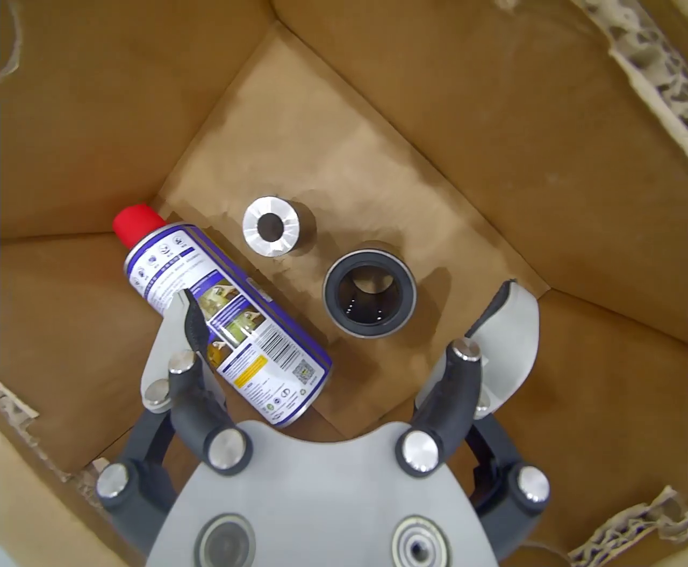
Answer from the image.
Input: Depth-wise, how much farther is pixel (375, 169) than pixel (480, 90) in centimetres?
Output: 10.6cm
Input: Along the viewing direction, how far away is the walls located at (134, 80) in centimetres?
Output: 13.9cm
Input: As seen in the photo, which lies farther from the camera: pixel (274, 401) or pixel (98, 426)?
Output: Pixel (274, 401)
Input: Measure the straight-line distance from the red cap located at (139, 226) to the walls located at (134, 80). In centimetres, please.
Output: 9.3cm
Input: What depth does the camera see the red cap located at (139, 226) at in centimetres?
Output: 18.2cm
